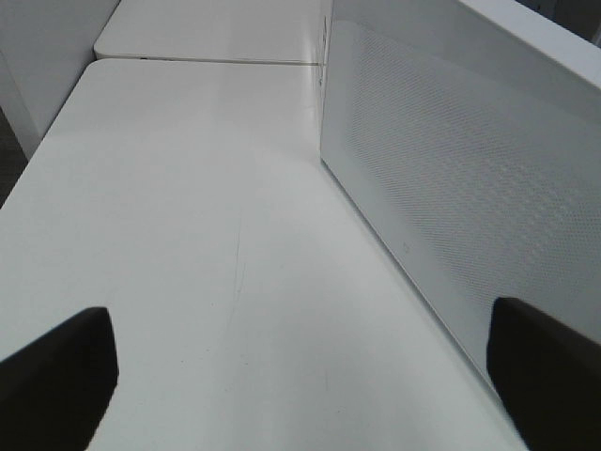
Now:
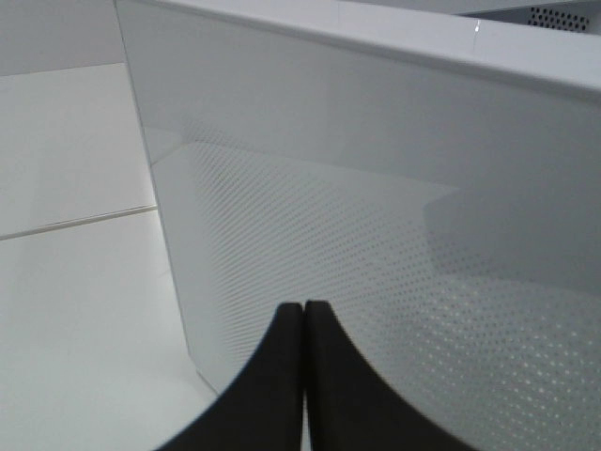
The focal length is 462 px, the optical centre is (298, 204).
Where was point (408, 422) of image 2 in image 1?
on the gripper
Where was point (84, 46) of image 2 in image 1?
out of view
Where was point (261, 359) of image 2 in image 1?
on the gripper
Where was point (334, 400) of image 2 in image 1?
on the gripper
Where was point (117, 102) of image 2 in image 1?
out of view
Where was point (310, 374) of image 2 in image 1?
on the gripper
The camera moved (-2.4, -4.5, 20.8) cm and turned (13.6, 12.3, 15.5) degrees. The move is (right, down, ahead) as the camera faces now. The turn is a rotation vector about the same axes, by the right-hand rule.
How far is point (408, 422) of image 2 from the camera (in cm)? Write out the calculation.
Same point in image 1: it moves with the camera, so can't triangulate
Depth ≈ 6.8 cm
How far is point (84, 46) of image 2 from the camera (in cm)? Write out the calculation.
Same point in image 1: out of view, so can't triangulate
Depth ≈ 76.0 cm
